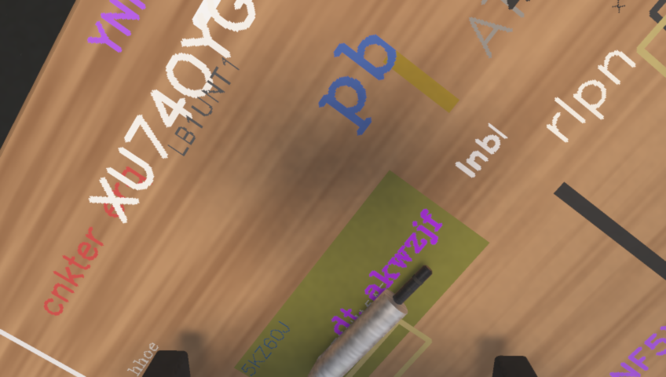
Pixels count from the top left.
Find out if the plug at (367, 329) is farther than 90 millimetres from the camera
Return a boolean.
true
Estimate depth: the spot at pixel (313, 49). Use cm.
Looks like 11.1 centimetres.
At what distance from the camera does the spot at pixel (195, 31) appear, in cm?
Roughly 11.0 centimetres.
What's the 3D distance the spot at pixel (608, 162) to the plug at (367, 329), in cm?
8.1 centimetres or so.
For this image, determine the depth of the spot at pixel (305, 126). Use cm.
That's 11.7 centimetres.
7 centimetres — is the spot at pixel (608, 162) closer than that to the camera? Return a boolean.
false
